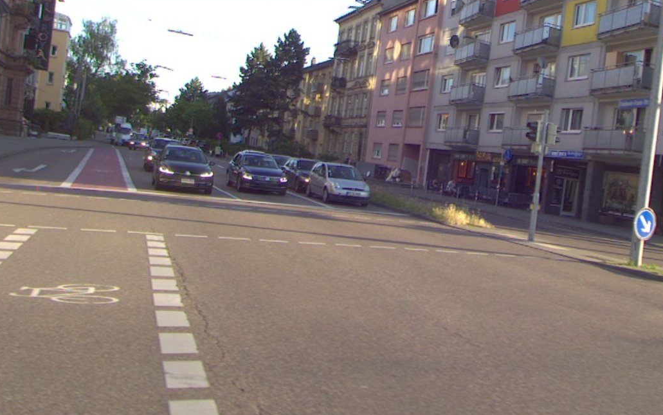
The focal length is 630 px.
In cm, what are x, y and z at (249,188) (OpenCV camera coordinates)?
(-296, -69, 2392)

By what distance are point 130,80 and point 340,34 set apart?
84.9ft

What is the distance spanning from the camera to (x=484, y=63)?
41.3 metres

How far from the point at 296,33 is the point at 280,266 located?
69720mm

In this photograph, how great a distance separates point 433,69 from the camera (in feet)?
159

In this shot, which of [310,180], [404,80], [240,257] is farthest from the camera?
[404,80]

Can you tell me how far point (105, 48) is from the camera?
7545 cm

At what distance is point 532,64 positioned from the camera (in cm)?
3735

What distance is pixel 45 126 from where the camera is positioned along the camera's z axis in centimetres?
5952

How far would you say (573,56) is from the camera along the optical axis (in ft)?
109

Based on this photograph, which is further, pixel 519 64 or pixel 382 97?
pixel 382 97

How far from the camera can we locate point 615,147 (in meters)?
28.1

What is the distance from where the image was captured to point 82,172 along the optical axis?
1047 inches

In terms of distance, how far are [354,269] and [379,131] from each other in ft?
165

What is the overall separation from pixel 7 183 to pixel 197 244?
35.5ft

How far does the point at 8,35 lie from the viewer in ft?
159

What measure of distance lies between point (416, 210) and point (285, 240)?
454 inches

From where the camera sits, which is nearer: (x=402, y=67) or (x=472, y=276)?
(x=472, y=276)

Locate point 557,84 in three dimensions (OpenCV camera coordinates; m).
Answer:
(12.68, -6.61, 34.09)

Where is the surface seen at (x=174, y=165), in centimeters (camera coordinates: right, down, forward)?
(-491, -130, 2090)

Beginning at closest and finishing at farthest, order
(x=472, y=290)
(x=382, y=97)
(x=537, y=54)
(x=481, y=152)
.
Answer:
(x=472, y=290), (x=537, y=54), (x=481, y=152), (x=382, y=97)

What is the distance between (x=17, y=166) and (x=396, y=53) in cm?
3706

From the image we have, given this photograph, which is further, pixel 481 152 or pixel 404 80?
pixel 404 80
